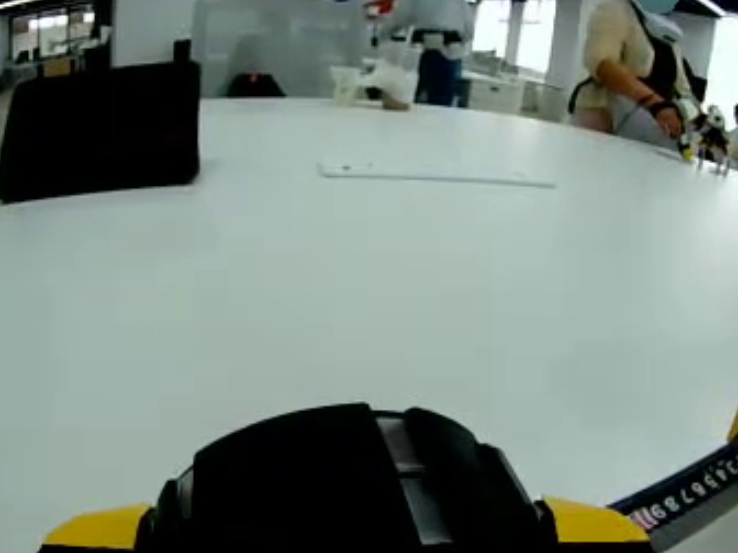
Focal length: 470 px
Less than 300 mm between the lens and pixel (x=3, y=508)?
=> Yes.
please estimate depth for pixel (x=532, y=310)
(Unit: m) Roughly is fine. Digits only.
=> 0.29
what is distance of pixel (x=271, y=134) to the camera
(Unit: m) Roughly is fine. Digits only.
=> 0.65
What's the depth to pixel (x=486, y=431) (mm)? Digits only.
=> 197
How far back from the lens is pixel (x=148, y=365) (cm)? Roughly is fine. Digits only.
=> 21
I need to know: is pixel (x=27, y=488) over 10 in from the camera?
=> No.
